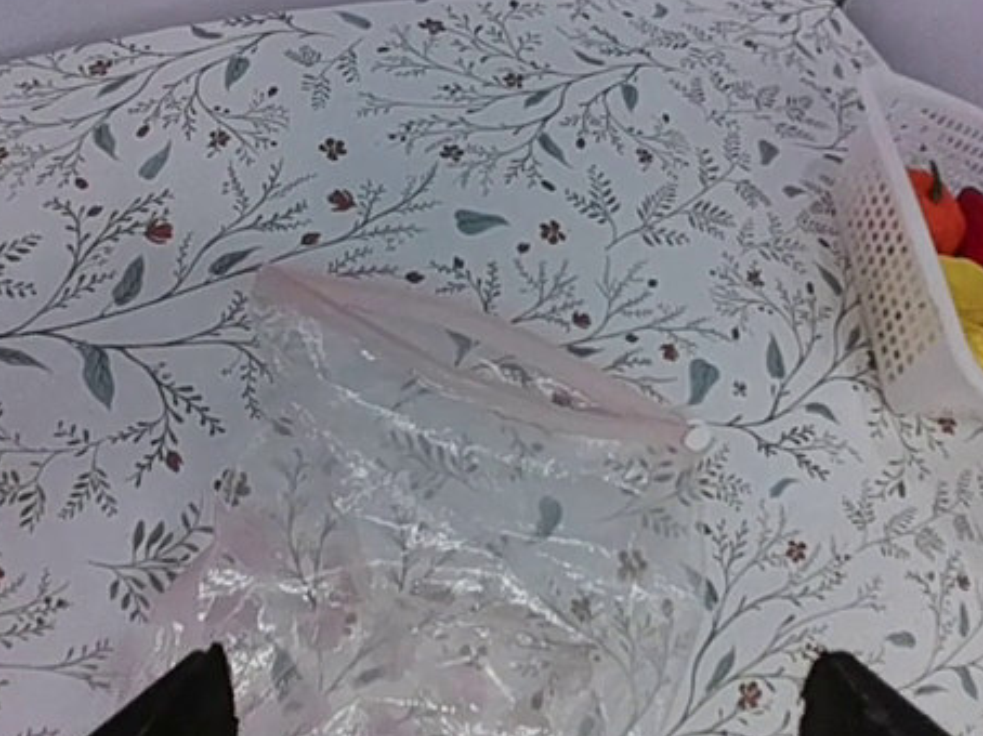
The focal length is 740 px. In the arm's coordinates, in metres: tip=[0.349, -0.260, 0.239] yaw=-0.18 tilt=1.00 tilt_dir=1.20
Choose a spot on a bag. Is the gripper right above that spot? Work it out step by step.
Bag: pixel (447, 592)
Spot straight below the gripper: (362, 703)
Offset right in the image ~ 0.036 m
Offset up in the image ~ 0.053 m
Image right, in the arm's axes = (cos(yaw), sin(yaw)) = (cos(-0.18), sin(-0.18)) = (0.984, -0.179)
Image up, in the arm's axes = (-sin(yaw), cos(yaw)) = (0.179, 0.984)
Move = offset right * image right + offset up * image up = 0.036 * (0.984, -0.179) + 0.053 * (0.179, 0.984) = (0.045, 0.046) m
New position = tip + move = (0.349, -0.260) + (0.045, 0.046) = (0.394, -0.214) m
Distance to move = sqrt(0.045**2 + 0.046**2) = 0.064 m
Lined up (within 0.02 m)? 0.064 >= 0.02, so no
